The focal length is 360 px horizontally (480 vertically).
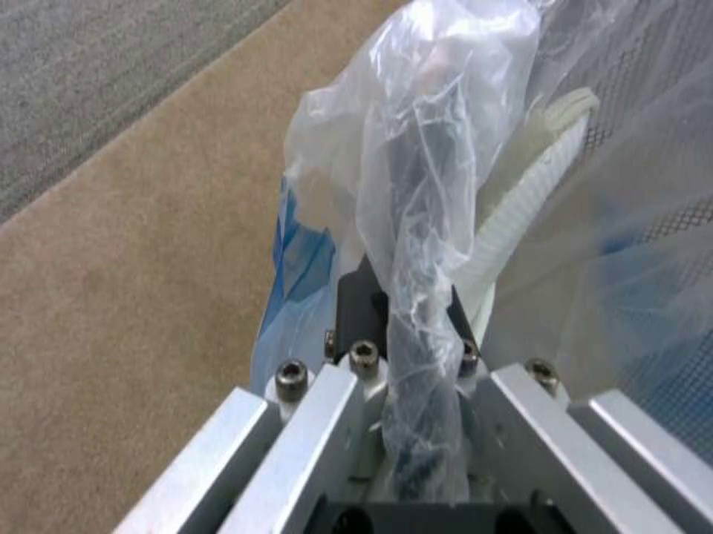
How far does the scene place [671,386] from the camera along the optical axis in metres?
0.179

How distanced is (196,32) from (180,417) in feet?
1.605

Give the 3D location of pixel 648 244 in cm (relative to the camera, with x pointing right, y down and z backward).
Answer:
(14.6, -0.9, -17.8)

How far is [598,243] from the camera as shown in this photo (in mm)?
191

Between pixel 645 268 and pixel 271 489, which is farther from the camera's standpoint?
pixel 645 268

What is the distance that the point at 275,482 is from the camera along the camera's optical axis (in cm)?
6.5

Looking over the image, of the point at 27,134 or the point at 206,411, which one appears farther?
the point at 27,134

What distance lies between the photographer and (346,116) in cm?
13.2

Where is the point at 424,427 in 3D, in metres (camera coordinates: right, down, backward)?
(0.018, 0.031, -0.094)

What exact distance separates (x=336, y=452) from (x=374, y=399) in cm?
2.0

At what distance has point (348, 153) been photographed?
136mm

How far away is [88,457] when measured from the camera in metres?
0.338

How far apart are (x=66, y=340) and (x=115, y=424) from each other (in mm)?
90

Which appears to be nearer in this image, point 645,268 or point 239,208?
point 645,268

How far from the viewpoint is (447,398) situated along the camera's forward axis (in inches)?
3.69

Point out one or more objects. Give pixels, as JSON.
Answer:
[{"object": "clear bag liner", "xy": [416, 192]}]

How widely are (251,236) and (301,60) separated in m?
0.291

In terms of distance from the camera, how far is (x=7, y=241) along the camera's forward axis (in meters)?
0.399
